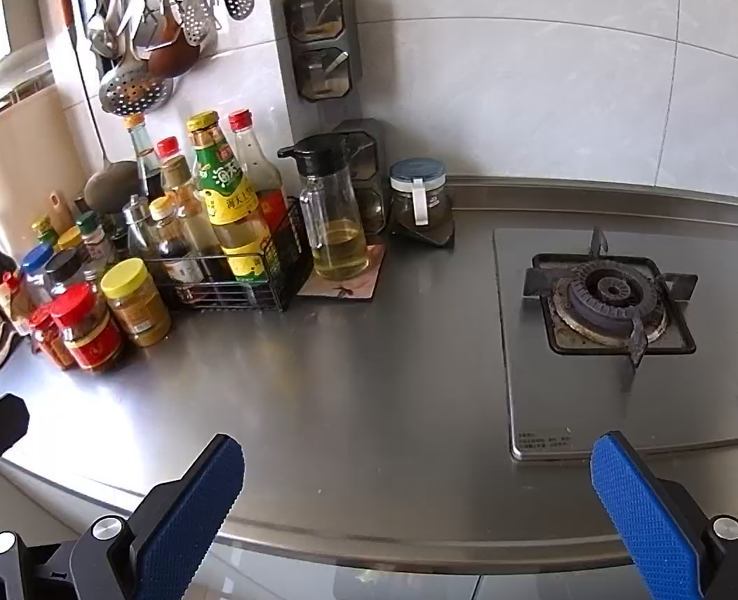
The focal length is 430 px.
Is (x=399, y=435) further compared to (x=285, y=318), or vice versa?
(x=285, y=318)

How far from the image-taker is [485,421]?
403mm

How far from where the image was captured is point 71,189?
0.643 m

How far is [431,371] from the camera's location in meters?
0.464

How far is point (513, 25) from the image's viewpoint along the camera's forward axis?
53.2 cm

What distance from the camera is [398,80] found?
2.057ft

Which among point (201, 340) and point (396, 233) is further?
point (396, 233)

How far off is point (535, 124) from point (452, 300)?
0.342 m

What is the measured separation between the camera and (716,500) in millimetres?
275

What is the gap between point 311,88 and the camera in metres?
0.576

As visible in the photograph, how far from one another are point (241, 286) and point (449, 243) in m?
0.316

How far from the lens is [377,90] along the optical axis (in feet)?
2.111

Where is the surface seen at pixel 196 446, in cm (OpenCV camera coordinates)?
(-19.2, 15.6, 42.5)

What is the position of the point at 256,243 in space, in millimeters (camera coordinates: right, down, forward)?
(-143, -71, 531)

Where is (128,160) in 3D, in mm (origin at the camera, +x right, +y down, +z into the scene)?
(-414, -239, 628)

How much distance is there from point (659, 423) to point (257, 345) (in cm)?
47.6

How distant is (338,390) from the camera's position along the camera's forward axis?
46.2cm

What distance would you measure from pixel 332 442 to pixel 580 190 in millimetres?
578

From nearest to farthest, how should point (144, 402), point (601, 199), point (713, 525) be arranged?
point (713, 525) < point (144, 402) < point (601, 199)

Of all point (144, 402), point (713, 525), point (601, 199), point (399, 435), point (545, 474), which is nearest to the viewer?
point (713, 525)

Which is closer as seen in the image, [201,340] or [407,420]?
[407,420]

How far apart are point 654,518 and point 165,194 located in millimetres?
609

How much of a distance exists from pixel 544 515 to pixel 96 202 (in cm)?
75.5
